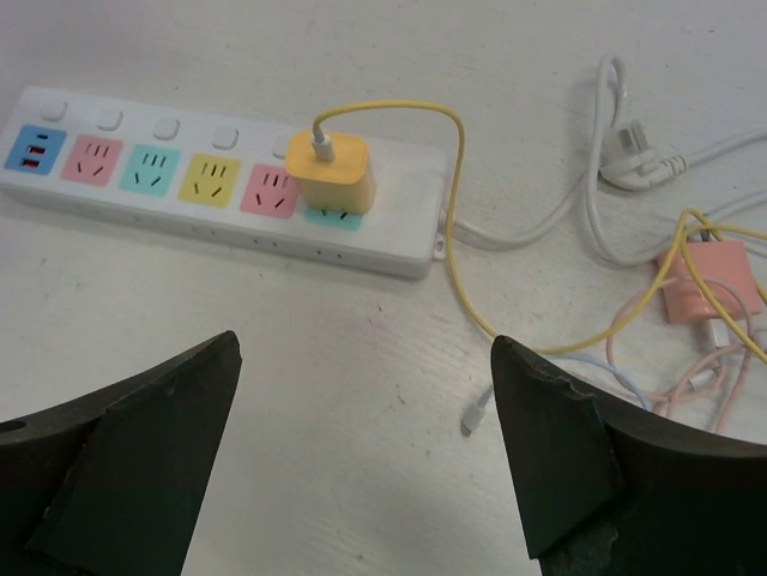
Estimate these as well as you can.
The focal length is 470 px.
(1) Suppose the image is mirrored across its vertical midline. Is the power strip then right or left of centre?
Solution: right
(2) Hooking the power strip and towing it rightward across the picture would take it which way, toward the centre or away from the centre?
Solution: toward the centre
